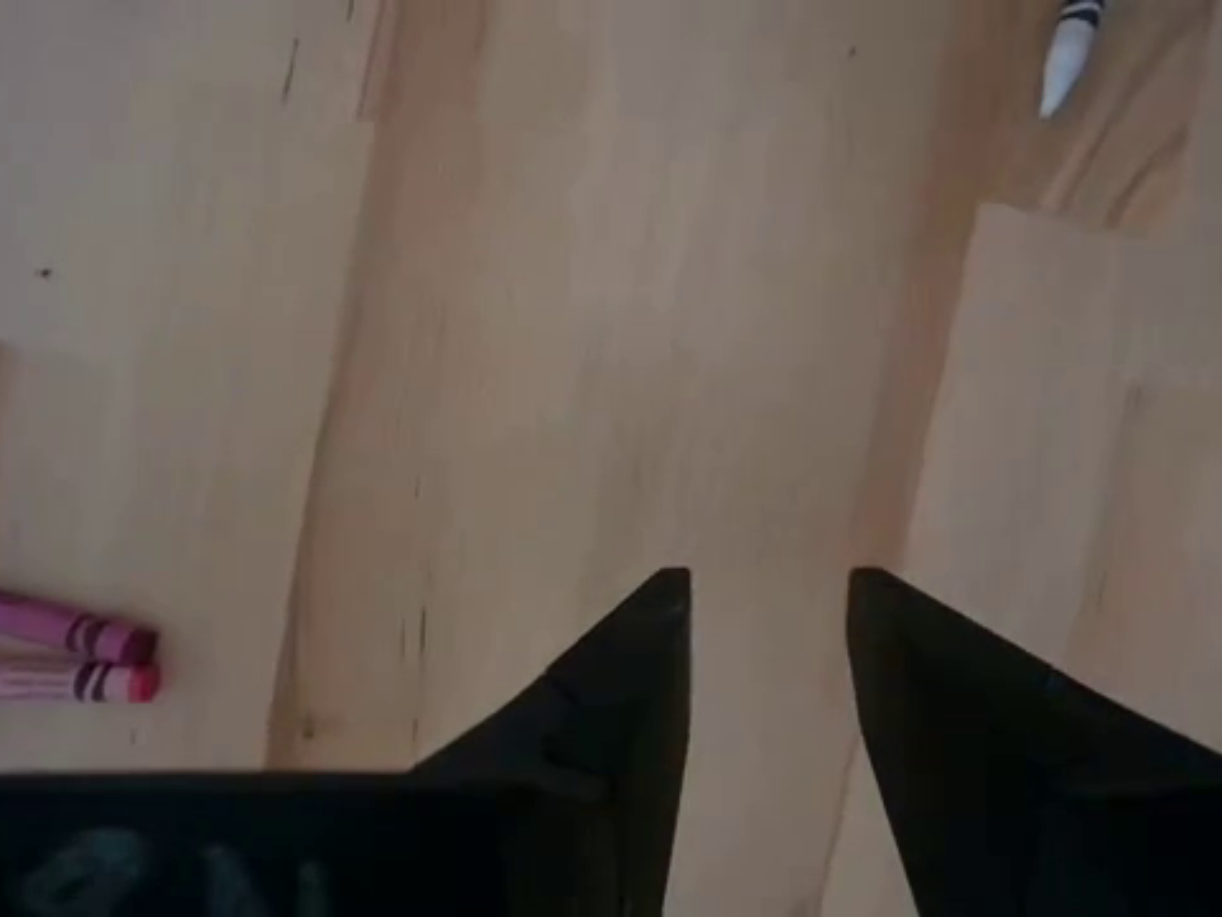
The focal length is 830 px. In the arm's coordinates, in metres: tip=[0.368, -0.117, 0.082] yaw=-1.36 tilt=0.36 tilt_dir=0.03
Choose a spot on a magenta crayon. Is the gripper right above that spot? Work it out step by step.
Magenta crayon: at (120, 638)
Spot straight below the gripper: (725, 549)
Gap right in the picture ~ -0.136 m
Gap up in the picture ~ -0.019 m
Picture right, in the arm's axes = (cos(yaw), sin(yaw)) = (cos(-1.36), sin(-1.36)) = (0.209, -0.978)
Picture up, in the arm's axes = (-sin(yaw), cos(yaw)) = (0.978, 0.209)
Move = gap right * picture right + gap up * picture up = -0.136 * (0.209, -0.978) + (-0.019) * (0.978, 0.209) = (-0.047, 0.129) m
Goal = tip + move = (0.368, -0.117) + (-0.047, 0.129) = (0.321, 0.012) m
Length of the move = sqrt((-0.047)**2 + 0.129**2) = 0.137 m
Lined up (within 0.02 m)? 0.137 >= 0.02, so no
